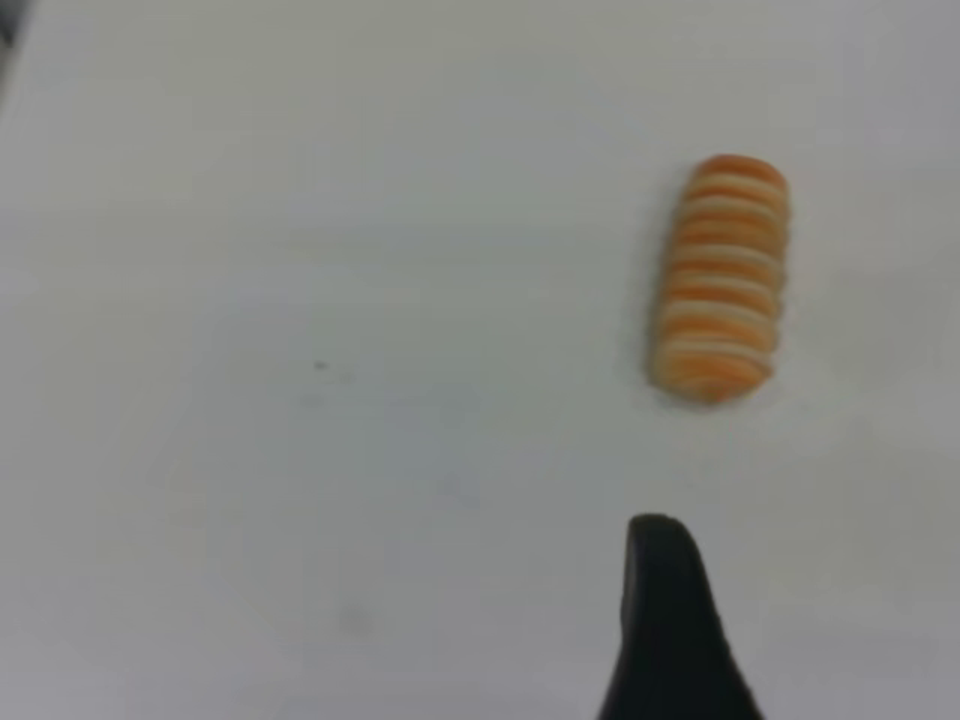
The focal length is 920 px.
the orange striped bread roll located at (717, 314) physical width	5.7cm
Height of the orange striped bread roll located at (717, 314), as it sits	4.1cm
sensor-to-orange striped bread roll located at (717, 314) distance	46.0cm
